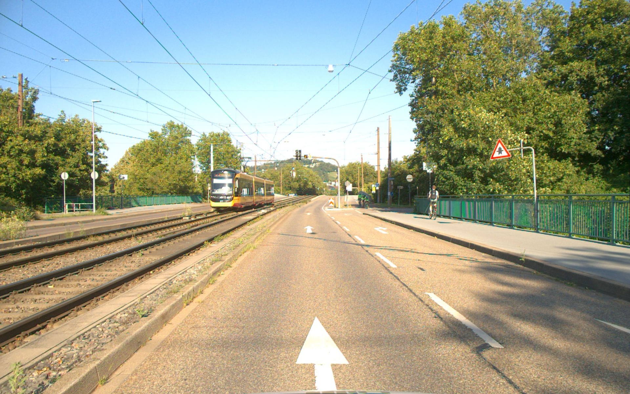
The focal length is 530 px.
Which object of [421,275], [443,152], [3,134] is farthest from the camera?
[3,134]

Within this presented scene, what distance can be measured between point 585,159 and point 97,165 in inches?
1673

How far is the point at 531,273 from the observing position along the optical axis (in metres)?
10.9

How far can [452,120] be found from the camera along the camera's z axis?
113 ft

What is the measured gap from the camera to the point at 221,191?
45.5 m

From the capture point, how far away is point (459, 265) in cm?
1183

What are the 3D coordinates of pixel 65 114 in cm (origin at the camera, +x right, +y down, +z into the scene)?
(-2215, -654, 4602)

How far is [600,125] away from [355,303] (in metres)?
38.1

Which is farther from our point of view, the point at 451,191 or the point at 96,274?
the point at 451,191

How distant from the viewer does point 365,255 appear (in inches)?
535

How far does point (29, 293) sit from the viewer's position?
8.33 metres

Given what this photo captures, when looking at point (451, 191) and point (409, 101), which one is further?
point (409, 101)

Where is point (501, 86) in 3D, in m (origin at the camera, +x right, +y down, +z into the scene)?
(14.43, -8.13, 42.19)

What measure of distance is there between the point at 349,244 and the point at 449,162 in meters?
19.9

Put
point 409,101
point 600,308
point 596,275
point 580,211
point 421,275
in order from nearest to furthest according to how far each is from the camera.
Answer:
point 600,308 < point 596,275 < point 421,275 < point 580,211 < point 409,101

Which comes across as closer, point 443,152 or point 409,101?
point 443,152

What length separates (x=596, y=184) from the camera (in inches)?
1540

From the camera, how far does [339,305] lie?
7.44m

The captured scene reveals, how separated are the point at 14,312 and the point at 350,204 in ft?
179

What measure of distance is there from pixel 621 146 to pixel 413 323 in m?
38.9

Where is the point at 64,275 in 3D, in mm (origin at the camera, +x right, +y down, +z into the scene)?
(-4872, 1479, 10106)

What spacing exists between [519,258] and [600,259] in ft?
5.84

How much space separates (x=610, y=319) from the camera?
6.74 metres
